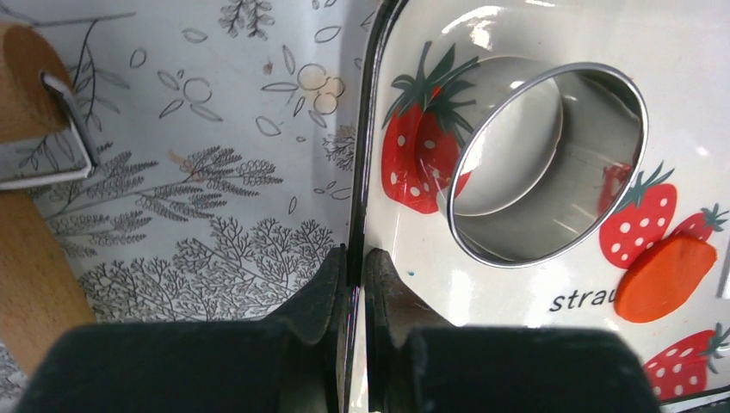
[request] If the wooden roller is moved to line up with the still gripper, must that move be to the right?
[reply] yes
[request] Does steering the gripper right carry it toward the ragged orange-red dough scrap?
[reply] yes
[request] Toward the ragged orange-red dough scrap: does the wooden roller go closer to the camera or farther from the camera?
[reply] farther
